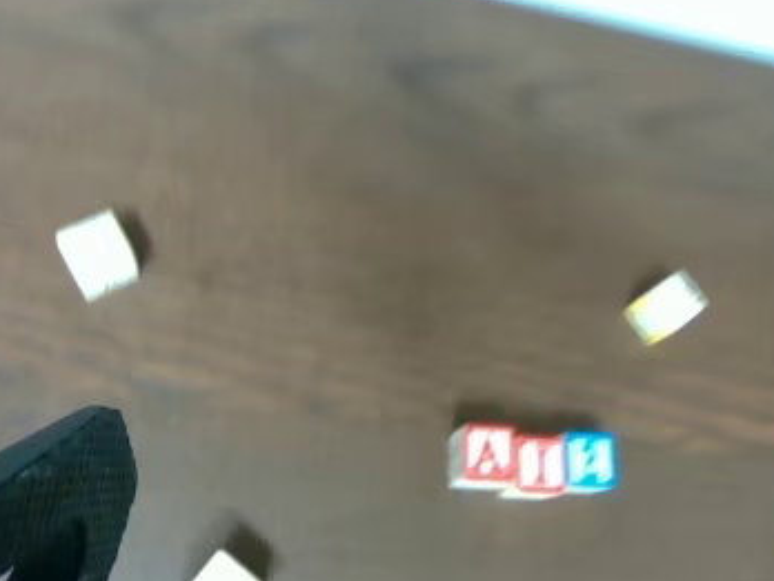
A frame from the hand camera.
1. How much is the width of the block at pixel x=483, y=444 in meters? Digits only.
0.034
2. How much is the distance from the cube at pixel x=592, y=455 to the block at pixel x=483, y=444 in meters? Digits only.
0.063
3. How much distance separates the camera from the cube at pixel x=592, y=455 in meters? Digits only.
0.401
